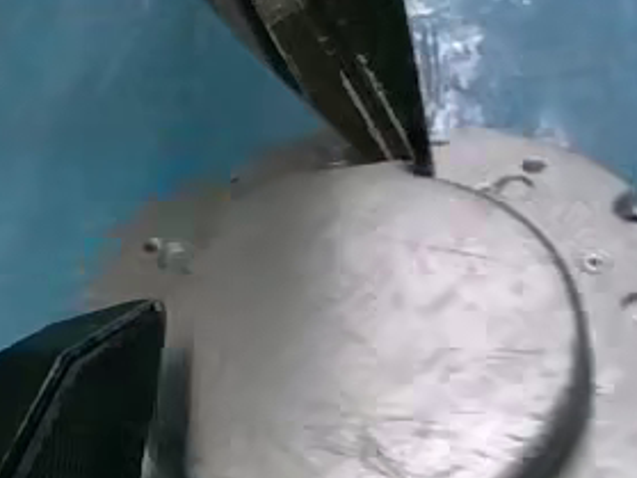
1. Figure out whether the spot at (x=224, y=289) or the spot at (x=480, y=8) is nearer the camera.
The spot at (x=224, y=289).
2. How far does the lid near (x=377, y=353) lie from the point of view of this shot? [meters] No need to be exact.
0.10 meters.
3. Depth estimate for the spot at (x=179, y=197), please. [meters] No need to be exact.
0.14 meters.
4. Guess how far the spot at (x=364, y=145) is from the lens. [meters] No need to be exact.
0.13 meters.
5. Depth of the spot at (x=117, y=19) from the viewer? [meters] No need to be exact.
0.24 meters.
